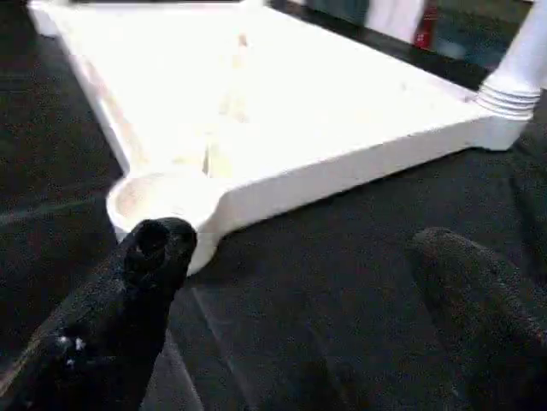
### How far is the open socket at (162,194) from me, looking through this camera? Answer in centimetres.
Seen from the camera, the open socket at (162,194) lies at a depth of 19.5 centimeters.

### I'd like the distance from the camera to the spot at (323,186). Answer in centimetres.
Measured from the camera, the spot at (323,186) is 24.4 centimeters away.

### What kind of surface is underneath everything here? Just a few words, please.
a dark, black surface

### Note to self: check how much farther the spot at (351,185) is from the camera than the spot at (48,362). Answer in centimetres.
The additional distance from the camera to the spot at (351,185), beyond the spot at (48,362), is 21.1 centimeters.

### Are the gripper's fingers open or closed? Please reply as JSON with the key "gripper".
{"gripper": "open"}

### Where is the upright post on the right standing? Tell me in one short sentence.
The post is standing in a corner of the white plastic frame.

